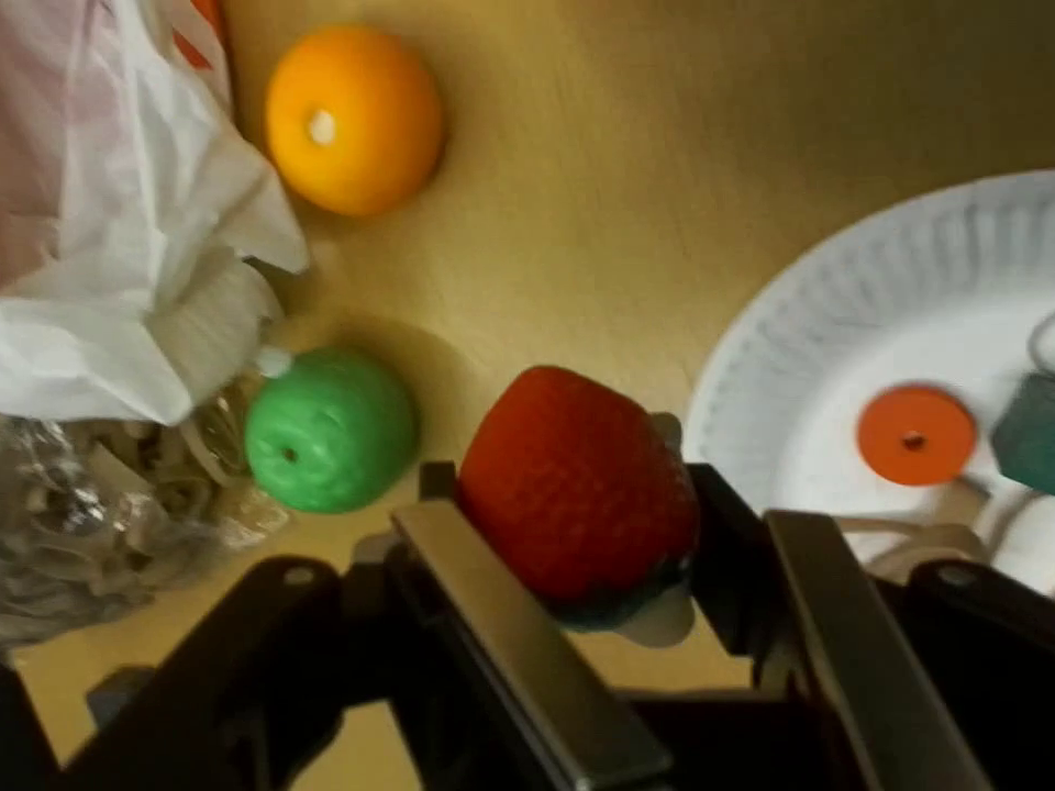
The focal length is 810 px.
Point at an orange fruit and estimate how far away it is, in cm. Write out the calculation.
Pixel: (353, 91)
Opposite edges: (266, 120), (443, 120)
Size in pixels = 443 − 266 = 177 px
Real size ≈ 7.4 cm
Distance = focal length × real size ÷ size in pixels = 810 × 7.4 ÷ 177 = 33.9 cm
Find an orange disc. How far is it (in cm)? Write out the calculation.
Pixel: (914, 421)
Opposite edges: (917, 386), (917, 485)
Size in pixels = 485 − 386 = 99 px
Real size ≈ 3.7 cm
Distance = focal length × real size ÷ size in pixels = 810 × 3.7 ÷ 99 = 30.3 cm
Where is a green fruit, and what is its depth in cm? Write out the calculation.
Pixel: (333, 435)
Opposite edges: (269, 493), (390, 372)
Size in pixels = √((390 − 269)² + (493 − 372)²) = 171 px
Real size ≈ 7.9 cm
Distance = focal length × real size ÷ size in pixels = 810 × 7.9 ÷ 171 = 37.4 cm
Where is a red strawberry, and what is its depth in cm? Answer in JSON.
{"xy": [577, 498], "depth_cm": 12.7}
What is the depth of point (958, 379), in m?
0.287
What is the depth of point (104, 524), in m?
0.431
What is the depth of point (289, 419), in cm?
35.7
